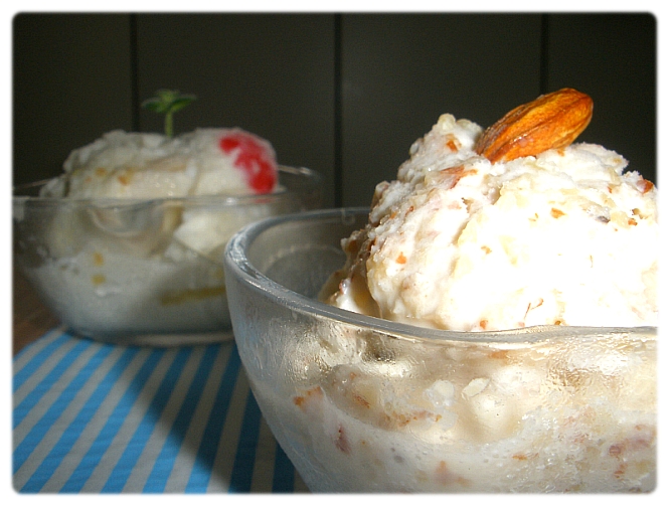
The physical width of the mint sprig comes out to 0.6 inches.
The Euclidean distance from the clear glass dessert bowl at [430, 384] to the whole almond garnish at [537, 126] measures 2.3 inches.
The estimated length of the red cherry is 0.8 inches.
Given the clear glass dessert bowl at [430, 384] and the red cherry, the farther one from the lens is the red cherry.
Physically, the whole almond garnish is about 1.0 inches in length.
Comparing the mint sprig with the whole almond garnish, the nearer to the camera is the whole almond garnish.
